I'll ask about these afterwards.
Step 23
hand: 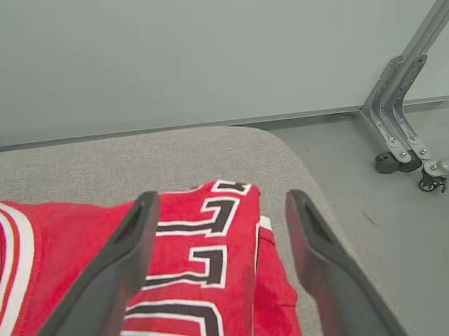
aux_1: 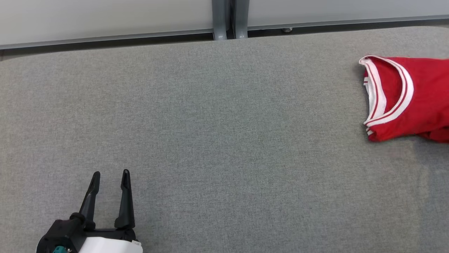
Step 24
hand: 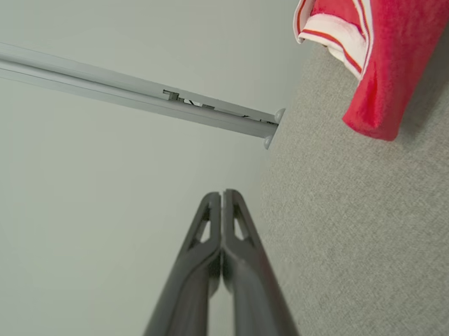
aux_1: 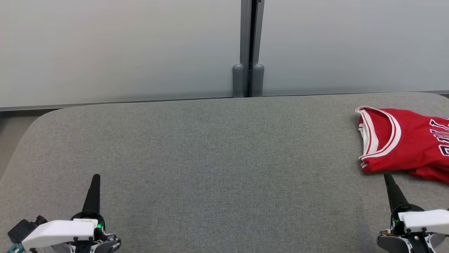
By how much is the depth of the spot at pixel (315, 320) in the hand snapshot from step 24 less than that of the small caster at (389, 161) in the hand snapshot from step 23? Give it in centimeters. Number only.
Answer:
56.5
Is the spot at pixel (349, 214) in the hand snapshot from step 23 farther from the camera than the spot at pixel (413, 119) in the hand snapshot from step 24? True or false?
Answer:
true
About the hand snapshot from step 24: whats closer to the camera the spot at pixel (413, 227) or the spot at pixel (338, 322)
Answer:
spot at pixel (413, 227)
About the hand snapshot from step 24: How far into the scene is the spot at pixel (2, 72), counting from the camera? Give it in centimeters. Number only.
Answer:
51.7
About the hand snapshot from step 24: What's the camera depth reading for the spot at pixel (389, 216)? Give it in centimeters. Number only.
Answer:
20.4
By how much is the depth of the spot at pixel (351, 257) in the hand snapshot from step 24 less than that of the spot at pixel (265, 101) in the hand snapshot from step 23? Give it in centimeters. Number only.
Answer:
53.3
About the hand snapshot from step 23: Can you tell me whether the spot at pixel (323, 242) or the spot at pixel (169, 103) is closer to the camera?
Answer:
spot at pixel (323, 242)
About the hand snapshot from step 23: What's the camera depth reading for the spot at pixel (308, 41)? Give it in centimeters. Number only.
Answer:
65.7
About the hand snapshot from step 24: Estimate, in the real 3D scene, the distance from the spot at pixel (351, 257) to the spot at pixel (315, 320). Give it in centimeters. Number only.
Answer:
6.3
